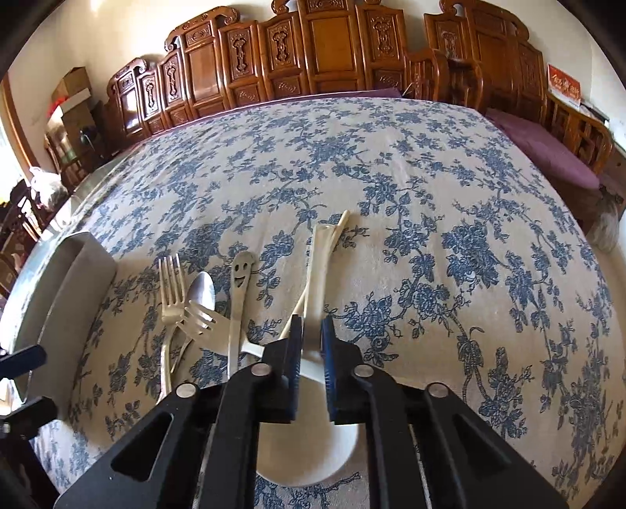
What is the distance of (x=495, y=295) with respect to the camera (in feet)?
0.430

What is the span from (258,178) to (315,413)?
24.0 cm

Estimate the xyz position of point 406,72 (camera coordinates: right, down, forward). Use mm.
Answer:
(420, -846, 750)

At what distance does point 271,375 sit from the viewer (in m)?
0.075

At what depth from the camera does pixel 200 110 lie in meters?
1.070

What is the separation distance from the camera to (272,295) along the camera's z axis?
0.160 metres

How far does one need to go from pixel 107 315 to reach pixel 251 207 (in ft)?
0.611

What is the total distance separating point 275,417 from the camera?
0.212ft

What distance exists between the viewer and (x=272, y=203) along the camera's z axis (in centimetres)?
22.6

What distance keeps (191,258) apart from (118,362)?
116 millimetres

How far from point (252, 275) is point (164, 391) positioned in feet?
0.351

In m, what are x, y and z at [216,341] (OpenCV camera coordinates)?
(-0.062, 0.050, 0.142)

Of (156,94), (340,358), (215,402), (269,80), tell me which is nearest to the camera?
(215,402)

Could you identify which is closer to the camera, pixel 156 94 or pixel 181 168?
pixel 181 168

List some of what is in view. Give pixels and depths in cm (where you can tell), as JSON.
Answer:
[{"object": "tray", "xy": [67, 274]}, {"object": "purple cushion", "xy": [547, 156]}, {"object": "blue floral cloth", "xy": [392, 175], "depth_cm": 22.7}]

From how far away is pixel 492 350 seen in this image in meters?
0.110

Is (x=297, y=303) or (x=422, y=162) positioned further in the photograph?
(x=422, y=162)

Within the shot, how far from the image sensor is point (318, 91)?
0.932 meters
